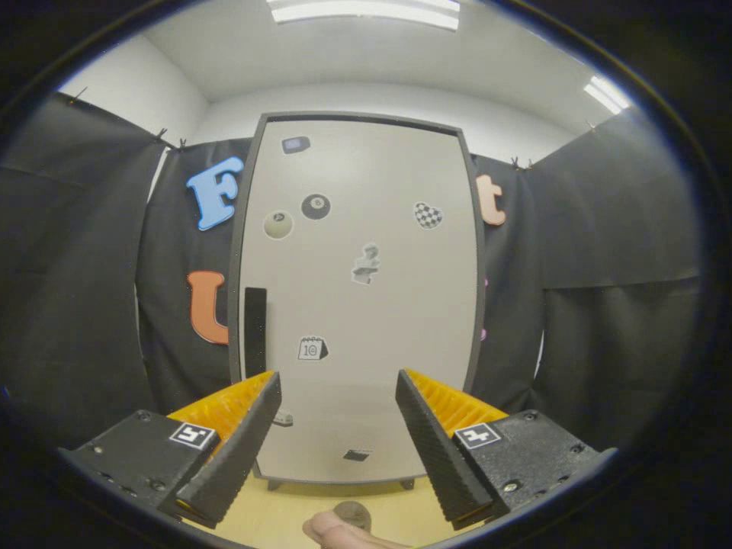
Would you say the spot seen at (361, 297) or the surface at (500, 143) is farther from the camera? Return JSON. Answer: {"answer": "surface at (500, 143)"}
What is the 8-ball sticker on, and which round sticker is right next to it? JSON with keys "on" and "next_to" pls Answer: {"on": "light-coloured panel with a dark frame", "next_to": "pale yellowish ball sticker"}
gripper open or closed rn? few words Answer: Open, jaws wide apart
How far is it from the stickers seen at (364, 264) over to the surface at (304, 412) in centimeters? Return JSON. Answer: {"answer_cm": 29}
The surface at (435, 448) or the stickers seen at (364, 264): which one is farther away from the camera? Return JSON. Answer: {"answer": "stickers seen at (364, 264)"}
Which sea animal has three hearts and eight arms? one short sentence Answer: An octopus has three hearts and eight arms.
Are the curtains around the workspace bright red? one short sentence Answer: No, the curtains are black.
The surface at (203, 342) closer than the surface at (378, 142)? Return JSON. Answer: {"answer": false}
